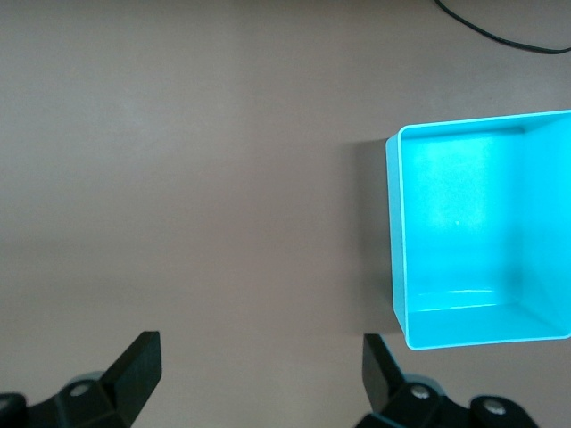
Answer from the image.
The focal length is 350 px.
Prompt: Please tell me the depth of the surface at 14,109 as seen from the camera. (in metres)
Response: 0.547 metres.

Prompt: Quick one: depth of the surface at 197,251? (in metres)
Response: 0.573 metres.

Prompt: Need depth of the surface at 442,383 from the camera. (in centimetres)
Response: 57.9 centimetres.

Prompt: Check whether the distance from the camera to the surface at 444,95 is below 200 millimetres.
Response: No.

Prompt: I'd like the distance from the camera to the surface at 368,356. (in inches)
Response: 5.3 inches.

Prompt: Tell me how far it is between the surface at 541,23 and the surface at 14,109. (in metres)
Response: 0.825 metres.

